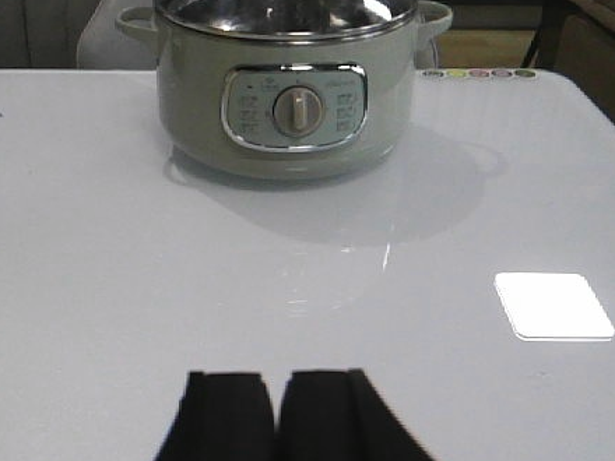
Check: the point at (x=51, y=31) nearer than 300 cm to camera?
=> yes
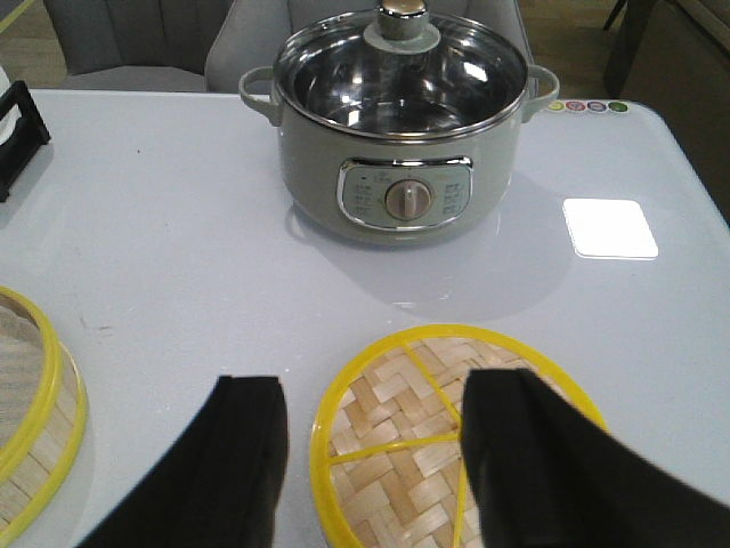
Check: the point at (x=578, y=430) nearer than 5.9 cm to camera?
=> no
